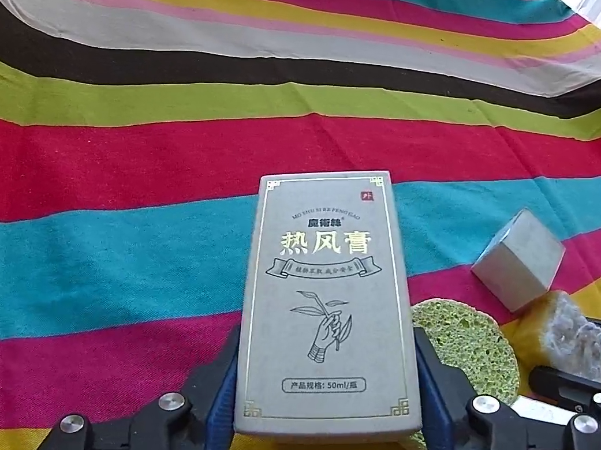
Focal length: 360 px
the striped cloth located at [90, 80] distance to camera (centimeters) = 19.2
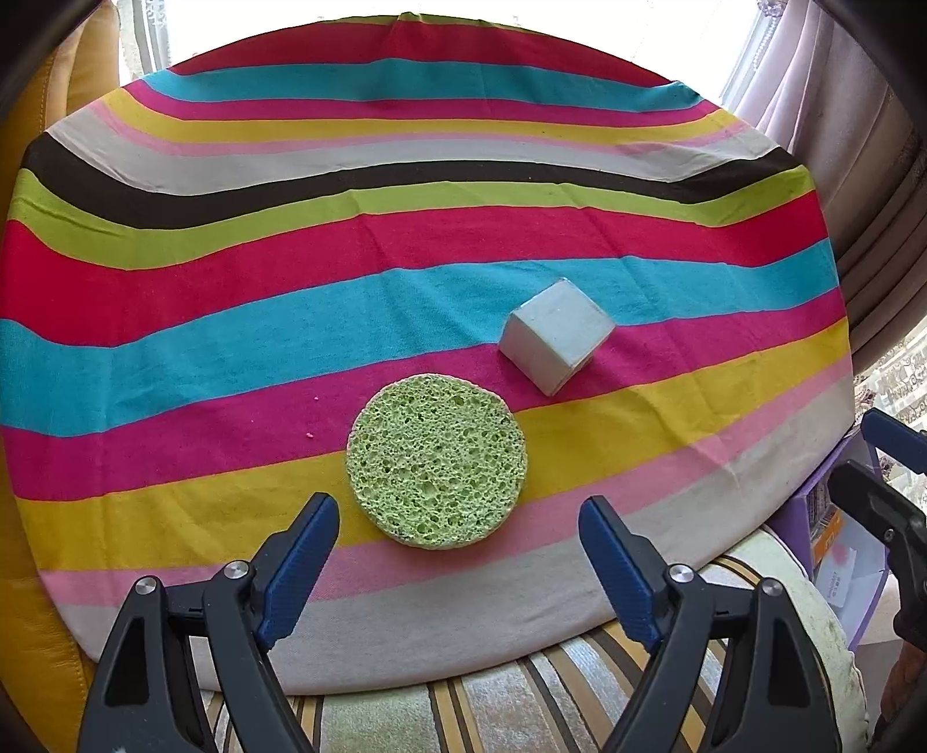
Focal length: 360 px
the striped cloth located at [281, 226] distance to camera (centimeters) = 22.1
